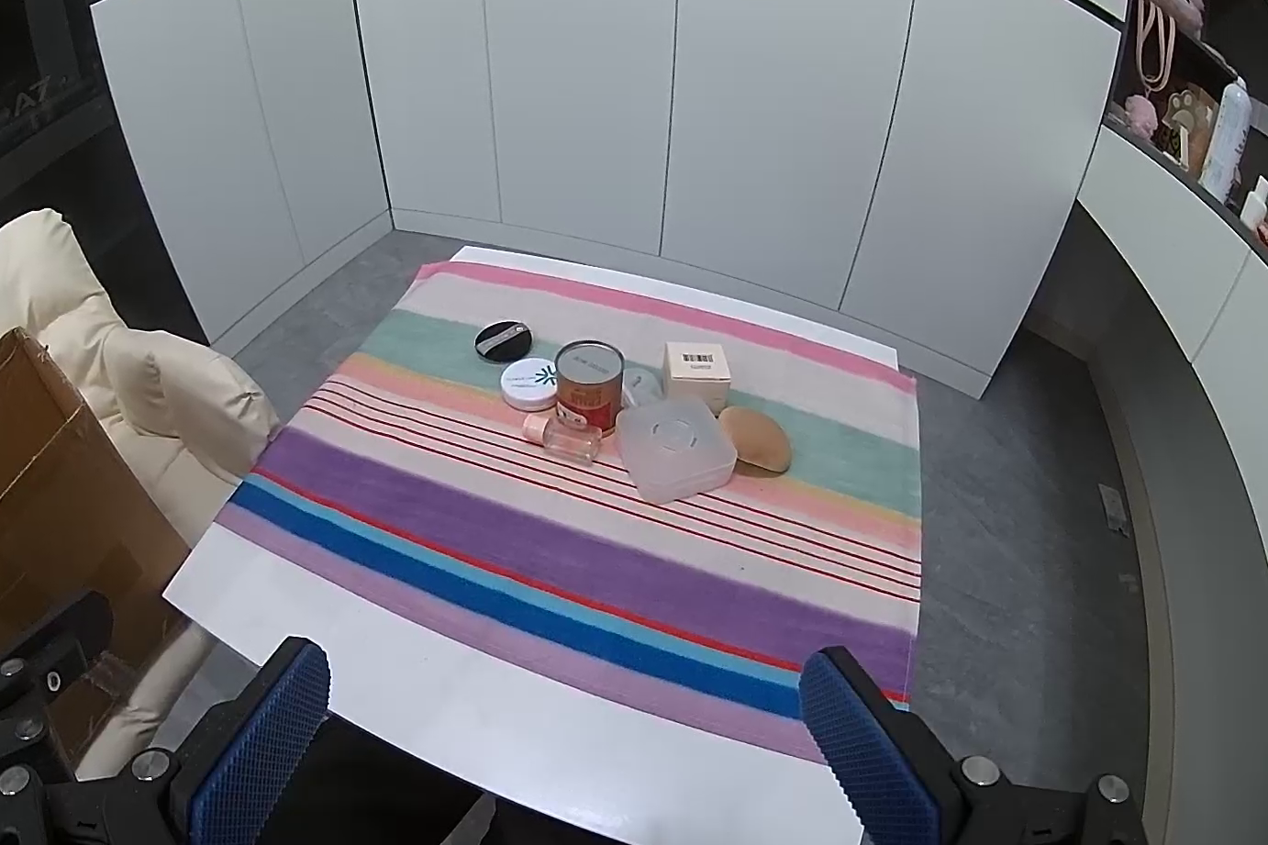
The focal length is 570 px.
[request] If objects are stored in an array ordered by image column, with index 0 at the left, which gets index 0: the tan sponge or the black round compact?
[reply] The black round compact
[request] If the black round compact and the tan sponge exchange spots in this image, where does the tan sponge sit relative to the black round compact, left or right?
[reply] Left
